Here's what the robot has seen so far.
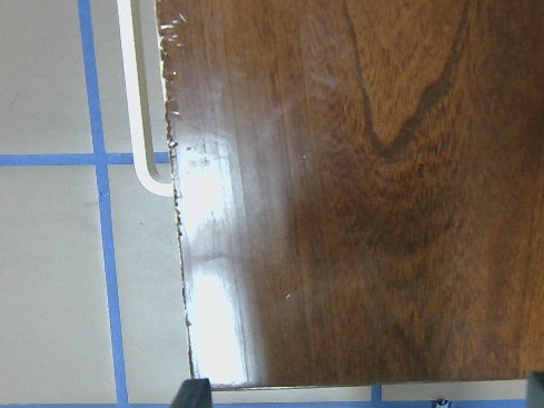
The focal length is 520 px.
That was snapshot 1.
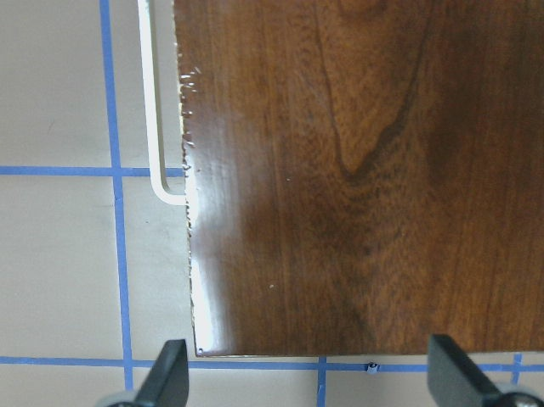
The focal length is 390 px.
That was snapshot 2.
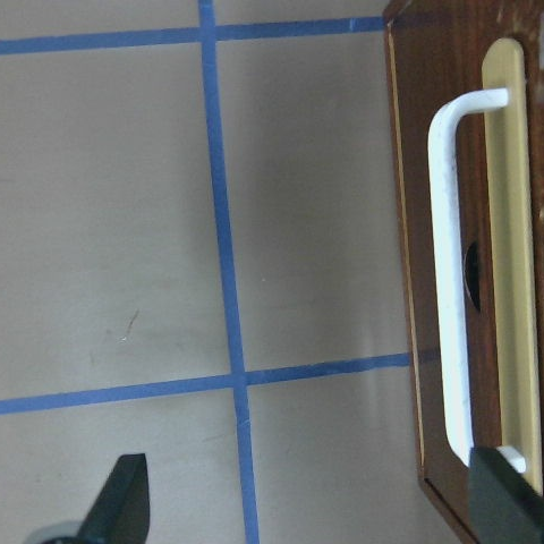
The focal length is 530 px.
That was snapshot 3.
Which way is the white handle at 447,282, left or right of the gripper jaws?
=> To grasp the white handle at 447,282, the jaws have to slide right.
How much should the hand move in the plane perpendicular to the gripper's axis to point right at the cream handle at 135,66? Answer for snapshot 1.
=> Getting the TCP in line with the cream handle at 135,66 takes 117 millimeters to the left and 117 millimeters up.
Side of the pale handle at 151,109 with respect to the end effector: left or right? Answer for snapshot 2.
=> Relative to the end effector, the pale handle at 151,109 falls on the left.
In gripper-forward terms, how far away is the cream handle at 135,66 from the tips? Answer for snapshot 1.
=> Projected onto the approach axis, the distance from the fingertips to the cream handle at 135,66 comes to 133 millimeters.
